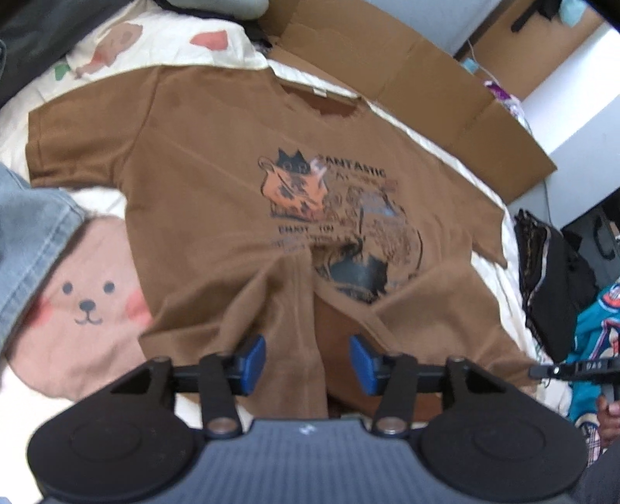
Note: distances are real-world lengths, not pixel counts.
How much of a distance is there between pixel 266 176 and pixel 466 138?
1.791 ft

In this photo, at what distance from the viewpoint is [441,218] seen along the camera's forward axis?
0.407 metres

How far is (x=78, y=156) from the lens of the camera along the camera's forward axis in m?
0.214

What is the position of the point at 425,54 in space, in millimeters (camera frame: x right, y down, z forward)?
(257, -484, 460)

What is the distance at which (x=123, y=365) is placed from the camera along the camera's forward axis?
0.184 m

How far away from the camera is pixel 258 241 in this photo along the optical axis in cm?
26.9

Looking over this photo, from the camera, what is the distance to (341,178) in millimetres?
353

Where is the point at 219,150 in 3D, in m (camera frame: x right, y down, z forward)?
(-0.106, -0.142, 0.301)

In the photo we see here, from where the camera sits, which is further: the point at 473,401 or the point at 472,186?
the point at 472,186

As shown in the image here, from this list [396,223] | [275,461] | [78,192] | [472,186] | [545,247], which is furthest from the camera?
[472,186]

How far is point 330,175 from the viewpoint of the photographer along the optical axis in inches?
13.85

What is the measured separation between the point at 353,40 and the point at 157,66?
452 mm

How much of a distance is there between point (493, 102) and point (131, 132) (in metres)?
0.689

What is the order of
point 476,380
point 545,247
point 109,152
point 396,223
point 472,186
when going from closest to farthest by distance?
point 476,380 → point 109,152 → point 396,223 → point 545,247 → point 472,186

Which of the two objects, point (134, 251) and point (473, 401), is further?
point (134, 251)

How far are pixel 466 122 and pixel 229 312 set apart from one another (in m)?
0.666

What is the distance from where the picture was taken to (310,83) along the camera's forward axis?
18.03 inches

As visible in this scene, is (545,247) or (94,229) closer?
(94,229)

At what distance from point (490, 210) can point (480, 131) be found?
0.198m

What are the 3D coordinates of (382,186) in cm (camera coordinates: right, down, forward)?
(10.7, -12.6, 40.0)

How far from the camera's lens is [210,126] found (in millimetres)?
309

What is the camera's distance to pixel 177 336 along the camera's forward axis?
0.666ft

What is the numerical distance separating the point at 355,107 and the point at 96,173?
0.452 m
